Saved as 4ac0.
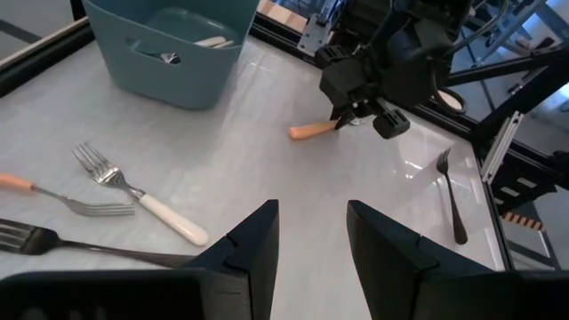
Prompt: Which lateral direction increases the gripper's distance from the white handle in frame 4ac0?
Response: right

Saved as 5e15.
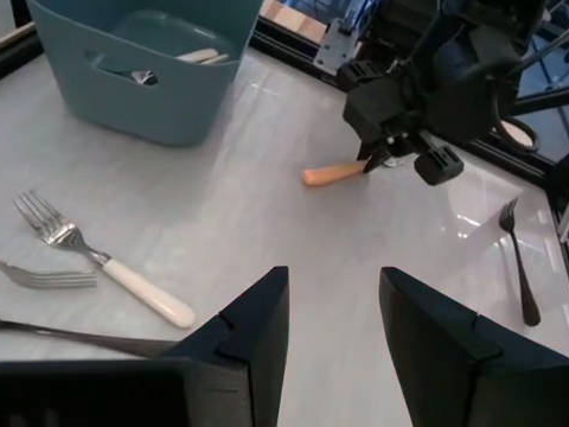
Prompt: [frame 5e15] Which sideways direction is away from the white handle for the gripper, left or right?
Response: right

